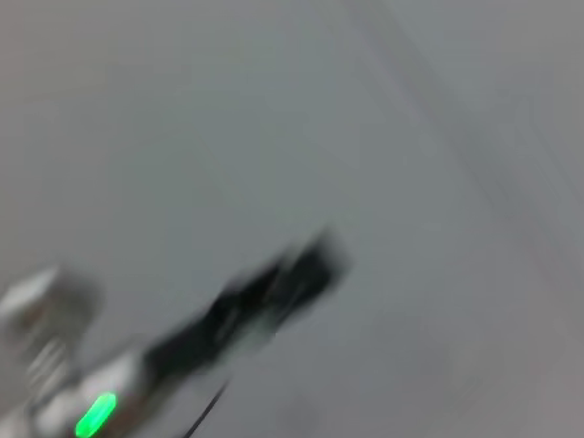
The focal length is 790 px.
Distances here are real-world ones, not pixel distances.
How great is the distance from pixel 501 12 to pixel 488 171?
0.089 m

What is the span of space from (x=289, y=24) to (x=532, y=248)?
0.191m

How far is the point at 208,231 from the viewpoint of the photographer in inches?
20.73

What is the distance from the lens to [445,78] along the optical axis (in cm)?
44.7

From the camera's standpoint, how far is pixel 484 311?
47.7 centimetres

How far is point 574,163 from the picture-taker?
17.64 inches

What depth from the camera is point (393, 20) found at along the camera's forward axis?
446 mm

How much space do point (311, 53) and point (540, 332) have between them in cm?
21.1

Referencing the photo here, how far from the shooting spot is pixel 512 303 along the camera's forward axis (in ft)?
1.552

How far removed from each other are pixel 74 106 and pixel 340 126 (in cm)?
17.6

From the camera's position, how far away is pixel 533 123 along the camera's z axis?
447 mm

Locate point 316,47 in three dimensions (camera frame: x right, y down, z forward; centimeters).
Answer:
(1.4, -9.9, 45.7)

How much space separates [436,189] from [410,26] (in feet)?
0.311

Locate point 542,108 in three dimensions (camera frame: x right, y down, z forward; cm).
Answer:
(13.9, -6.2, 44.4)

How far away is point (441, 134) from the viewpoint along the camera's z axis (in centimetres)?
45.6

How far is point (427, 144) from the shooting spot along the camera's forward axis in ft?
1.507

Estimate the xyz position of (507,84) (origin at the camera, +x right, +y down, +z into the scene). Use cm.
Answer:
(12.0, -7.5, 44.4)

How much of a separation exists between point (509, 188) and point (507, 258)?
0.138ft
